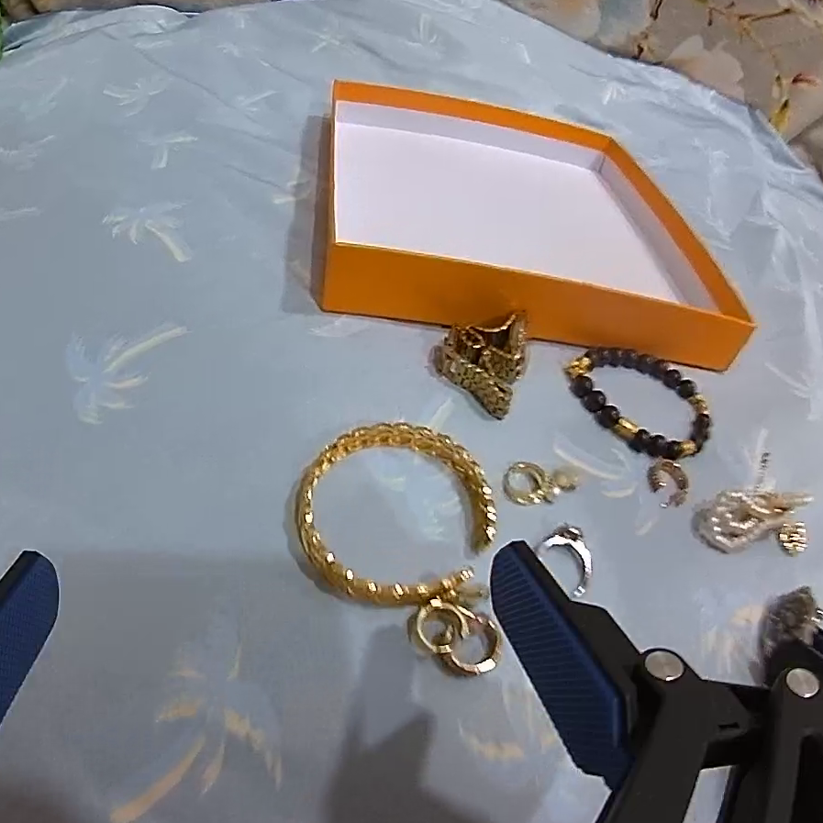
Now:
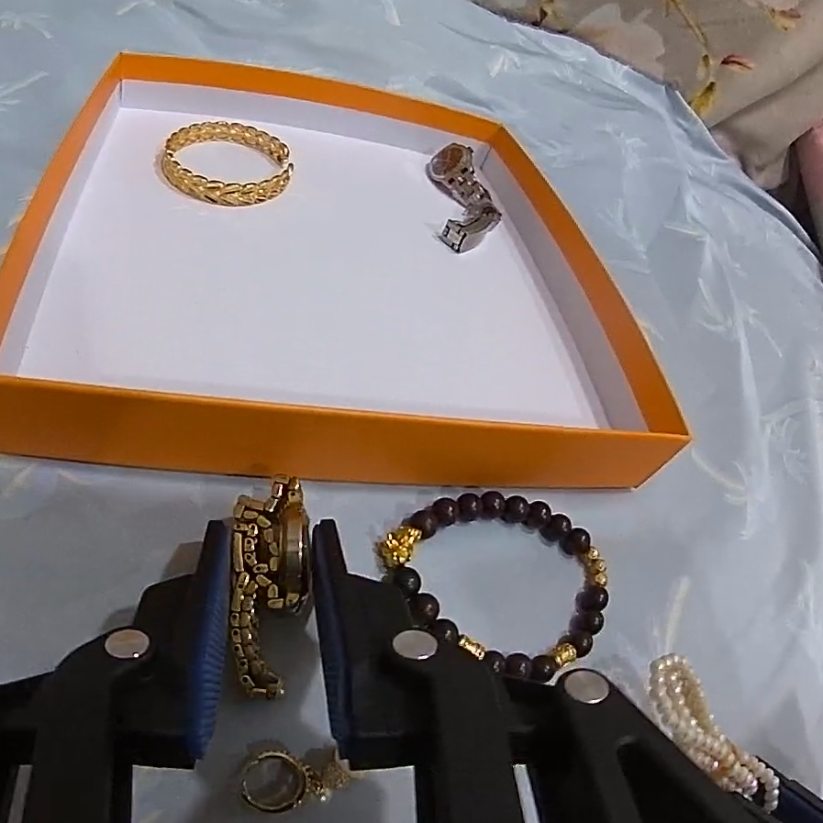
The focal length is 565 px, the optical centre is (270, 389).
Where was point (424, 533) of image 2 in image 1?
[591, 364]
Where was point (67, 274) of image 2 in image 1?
[343, 216]
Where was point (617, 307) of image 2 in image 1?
[699, 252]
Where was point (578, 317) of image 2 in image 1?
[675, 265]
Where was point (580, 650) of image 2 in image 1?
[696, 446]
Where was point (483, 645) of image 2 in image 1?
[635, 424]
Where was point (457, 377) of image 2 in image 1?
hidden
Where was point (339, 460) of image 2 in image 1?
[538, 311]
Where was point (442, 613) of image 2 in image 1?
[606, 409]
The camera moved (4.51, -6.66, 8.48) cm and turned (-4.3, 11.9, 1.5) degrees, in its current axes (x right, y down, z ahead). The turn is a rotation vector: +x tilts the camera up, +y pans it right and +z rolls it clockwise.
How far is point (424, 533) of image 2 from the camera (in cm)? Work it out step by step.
Same point in image 1: (591, 364)
Lens distortion: too large to triangulate
Depth by eye ≈ 13.9 cm
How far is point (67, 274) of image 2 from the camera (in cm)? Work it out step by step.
Same point in image 1: (343, 216)
Lens distortion: too large to triangulate
Depth by eye ≈ 17.5 cm
